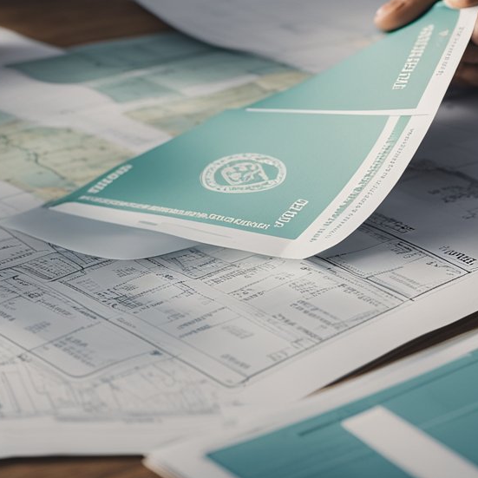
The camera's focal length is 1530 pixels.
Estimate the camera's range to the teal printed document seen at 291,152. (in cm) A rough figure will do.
Looks like 78 centimetres.
